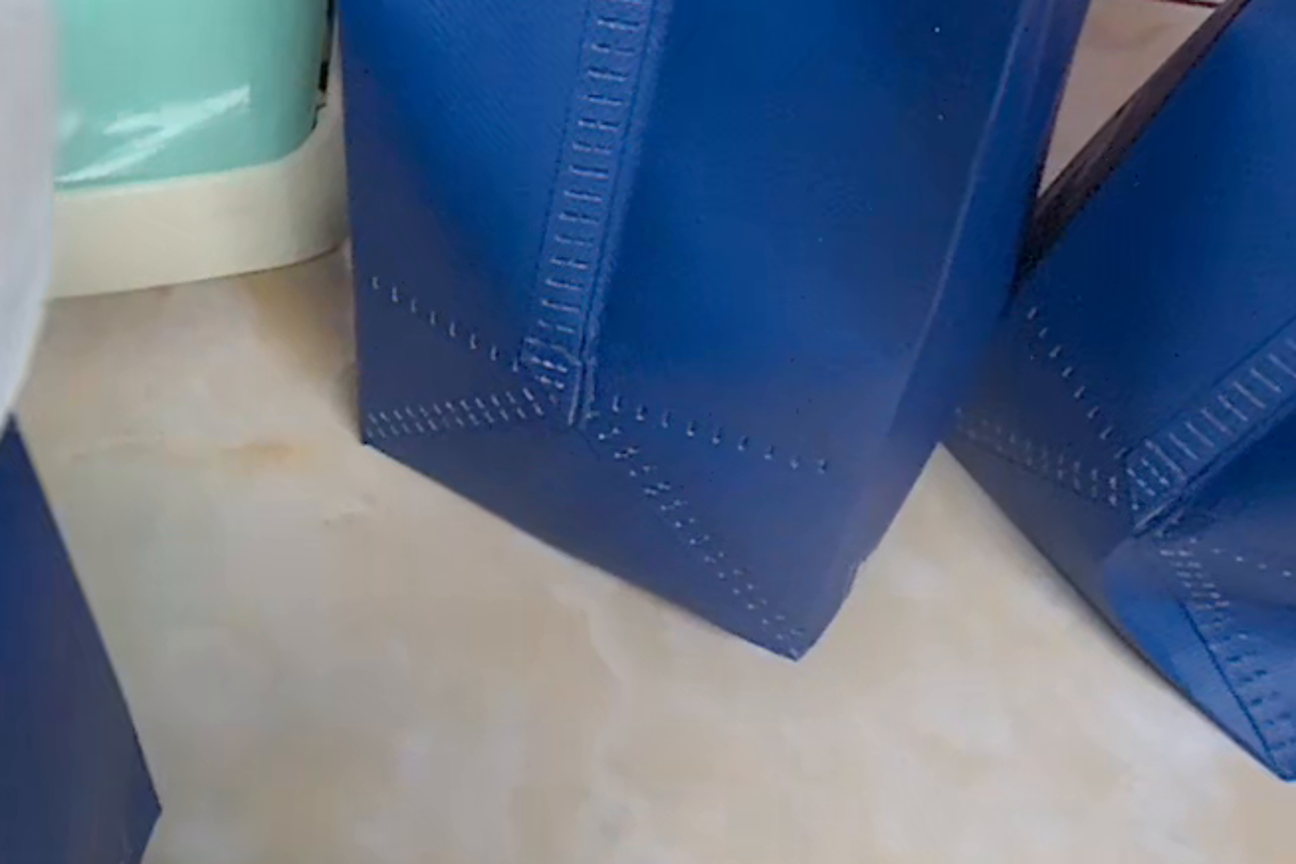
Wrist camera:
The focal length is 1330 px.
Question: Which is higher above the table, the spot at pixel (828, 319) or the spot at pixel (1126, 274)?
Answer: The spot at pixel (828, 319) is higher.

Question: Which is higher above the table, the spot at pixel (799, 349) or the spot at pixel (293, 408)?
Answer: It's the spot at pixel (799, 349).

